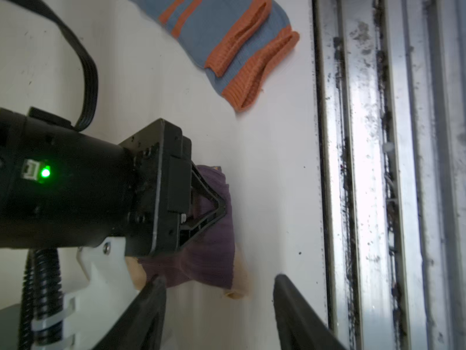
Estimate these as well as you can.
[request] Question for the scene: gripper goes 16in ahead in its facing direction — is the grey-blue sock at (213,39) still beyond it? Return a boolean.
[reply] False
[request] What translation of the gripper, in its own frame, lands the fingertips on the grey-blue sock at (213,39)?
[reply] Left 0.2in, up 4.5in and forward 7.3in
